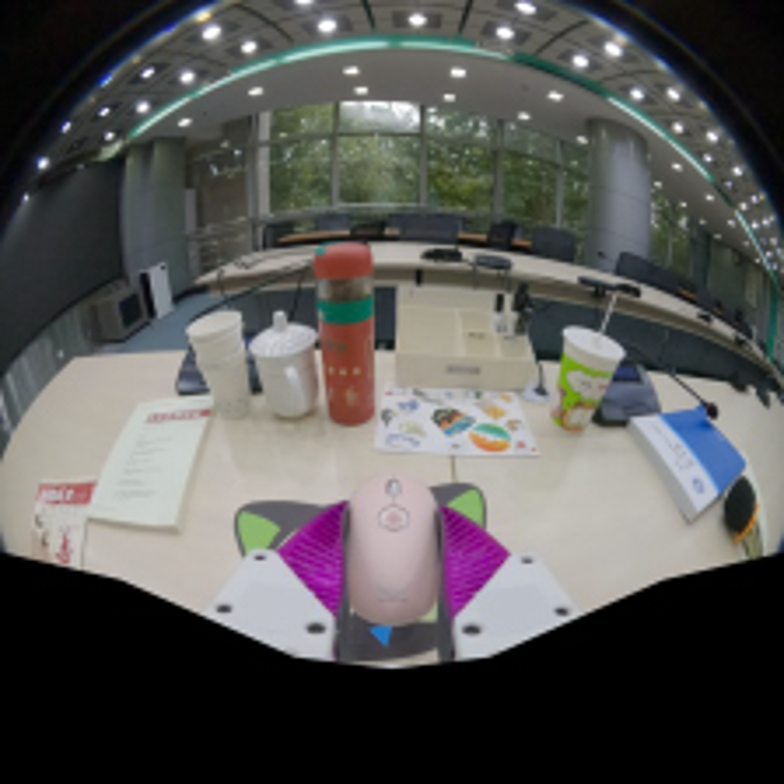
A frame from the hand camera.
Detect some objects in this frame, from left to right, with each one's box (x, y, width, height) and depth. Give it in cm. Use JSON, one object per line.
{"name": "white paper document", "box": [91, 396, 123, 132], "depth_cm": 28.2}
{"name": "white paper cup", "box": [196, 354, 56, 66], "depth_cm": 37.4}
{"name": "white lidded mug", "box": [248, 312, 70, 104], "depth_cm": 33.8}
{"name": "red thermos bottle", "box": [315, 242, 59, 182], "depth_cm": 30.1}
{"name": "sticker sheet", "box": [374, 385, 165, 73], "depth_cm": 40.4}
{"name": "beige storage box", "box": [396, 287, 140, 105], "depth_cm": 47.6}
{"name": "green and white drink cup", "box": [550, 326, 76, 108], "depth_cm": 30.6}

